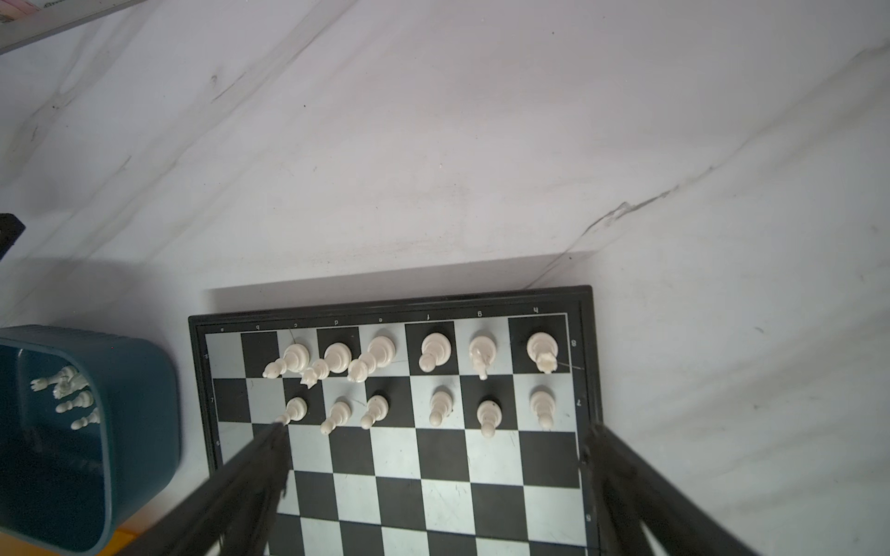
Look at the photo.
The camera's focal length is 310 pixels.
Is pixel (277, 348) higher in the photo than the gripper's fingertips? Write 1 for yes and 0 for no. 1.
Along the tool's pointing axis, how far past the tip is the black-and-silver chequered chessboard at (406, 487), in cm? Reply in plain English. Measured along the approach axis, the fingertips are short of the black-and-silver chequered chessboard at (406, 487) by 7.3 cm.
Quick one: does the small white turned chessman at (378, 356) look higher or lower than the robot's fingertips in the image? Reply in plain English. The small white turned chessman at (378, 356) is higher in the image.
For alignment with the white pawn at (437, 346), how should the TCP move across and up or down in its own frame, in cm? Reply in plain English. To line the gripper up with the white pawn at (437, 346) in its own frame, it should move 0.4 cm right and 4.9 cm down.
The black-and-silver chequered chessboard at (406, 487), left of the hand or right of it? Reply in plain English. To bring the tool in line with the black-and-silver chequered chessboard at (406, 487), nudge it left.
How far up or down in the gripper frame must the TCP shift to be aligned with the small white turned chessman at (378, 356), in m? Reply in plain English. The TCP, moving up or down in gripper coordinates to center on the small white turned chessman at (378, 356), needs to go 0.059 m down.
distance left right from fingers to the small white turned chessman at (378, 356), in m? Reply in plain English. Measured left/right from the fingertips, the small white turned chessman at (378, 356) sits 0.036 m left.
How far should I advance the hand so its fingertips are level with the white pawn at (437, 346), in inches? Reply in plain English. Depth-wise, along the approach, the white pawn at (437, 346) lies in front of the fingers by 3.8 in.
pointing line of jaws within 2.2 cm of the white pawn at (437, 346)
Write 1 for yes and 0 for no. 0
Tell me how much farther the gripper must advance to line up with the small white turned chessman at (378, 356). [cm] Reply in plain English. Along where the gripper points, the separation between its tips and the small white turned chessman at (378, 356) is 10.0 cm.
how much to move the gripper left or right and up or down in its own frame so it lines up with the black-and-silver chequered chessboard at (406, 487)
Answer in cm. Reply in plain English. The in-plane displacement from the gripper axis to the black-and-silver chequered chessboard at (406, 487) amounts to 1.9 cm left and 15.1 cm down.
